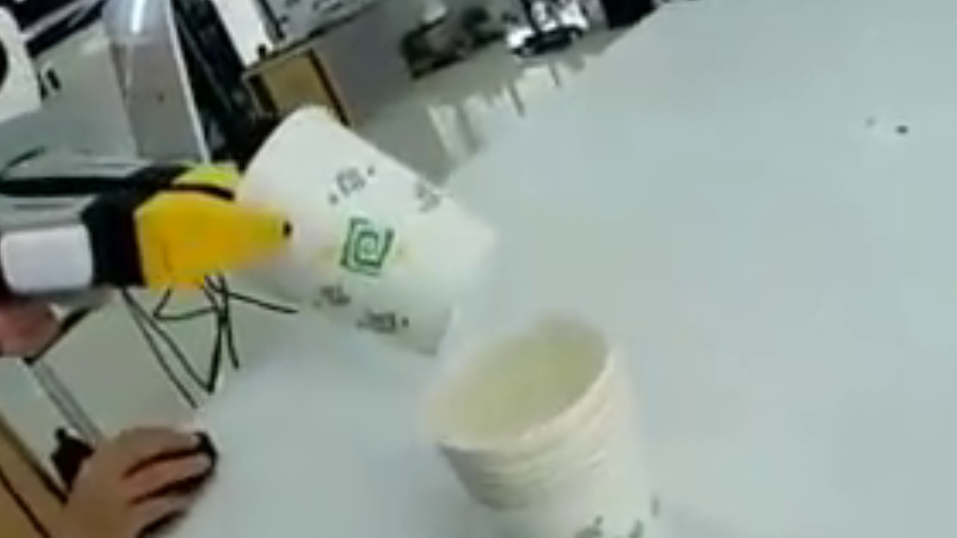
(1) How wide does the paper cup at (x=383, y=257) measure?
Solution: 5.7 cm.
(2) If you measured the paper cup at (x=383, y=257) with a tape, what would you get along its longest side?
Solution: 8.4 cm.
